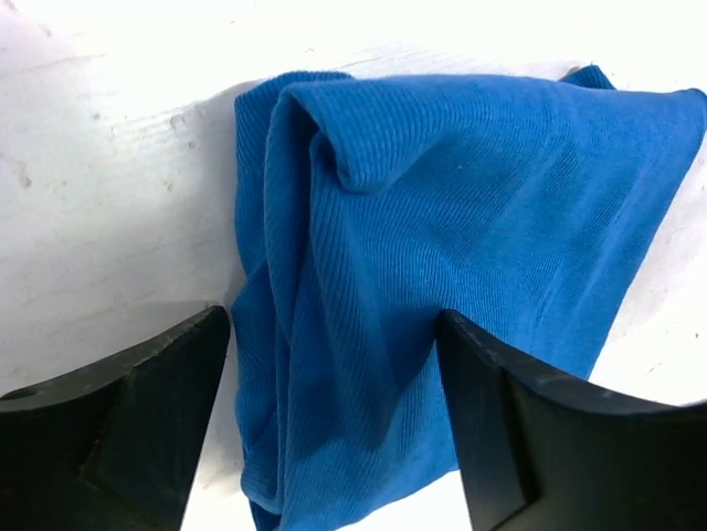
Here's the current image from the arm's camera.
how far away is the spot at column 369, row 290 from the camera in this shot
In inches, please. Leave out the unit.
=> 4.5
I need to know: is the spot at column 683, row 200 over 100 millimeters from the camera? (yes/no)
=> yes
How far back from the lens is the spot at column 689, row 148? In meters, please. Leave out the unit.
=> 0.175
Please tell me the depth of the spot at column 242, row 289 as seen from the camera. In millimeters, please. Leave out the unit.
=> 143
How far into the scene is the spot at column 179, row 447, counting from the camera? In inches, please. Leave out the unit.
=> 4.3
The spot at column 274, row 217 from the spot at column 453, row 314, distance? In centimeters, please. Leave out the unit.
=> 6.4
